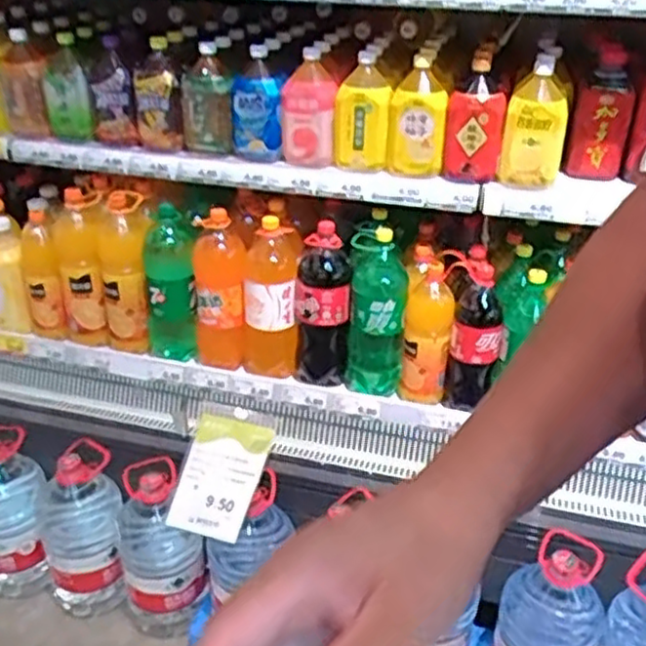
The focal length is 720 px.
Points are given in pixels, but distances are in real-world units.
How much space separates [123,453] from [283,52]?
760mm

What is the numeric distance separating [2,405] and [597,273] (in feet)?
4.204

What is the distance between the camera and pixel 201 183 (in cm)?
130.6

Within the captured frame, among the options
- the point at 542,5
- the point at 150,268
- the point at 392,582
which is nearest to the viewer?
the point at 392,582

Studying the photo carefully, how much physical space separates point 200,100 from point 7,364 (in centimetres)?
66.9

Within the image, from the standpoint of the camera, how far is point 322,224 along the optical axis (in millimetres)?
1220

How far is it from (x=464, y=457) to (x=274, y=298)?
0.976 metres

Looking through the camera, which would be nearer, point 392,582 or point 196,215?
point 392,582

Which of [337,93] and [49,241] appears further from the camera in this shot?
[49,241]

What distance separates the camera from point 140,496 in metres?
1.232

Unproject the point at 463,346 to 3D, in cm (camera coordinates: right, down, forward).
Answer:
(23.5, 4.0, 121.4)

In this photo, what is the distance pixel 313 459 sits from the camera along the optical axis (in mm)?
1272

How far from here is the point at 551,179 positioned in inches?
46.05

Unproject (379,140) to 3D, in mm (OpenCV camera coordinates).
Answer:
(92, -301, 1189)

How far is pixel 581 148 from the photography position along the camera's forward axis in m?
1.187

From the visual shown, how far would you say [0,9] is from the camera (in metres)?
1.200

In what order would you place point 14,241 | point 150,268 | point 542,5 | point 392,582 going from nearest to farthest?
point 392,582, point 542,5, point 150,268, point 14,241

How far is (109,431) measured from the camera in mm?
1336

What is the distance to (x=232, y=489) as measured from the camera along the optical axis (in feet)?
3.836

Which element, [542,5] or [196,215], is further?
[196,215]

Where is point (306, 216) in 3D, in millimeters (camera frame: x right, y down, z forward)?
(-31, -204, 1380)

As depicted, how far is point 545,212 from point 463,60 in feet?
1.122

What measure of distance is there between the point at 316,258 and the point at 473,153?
1.041 feet
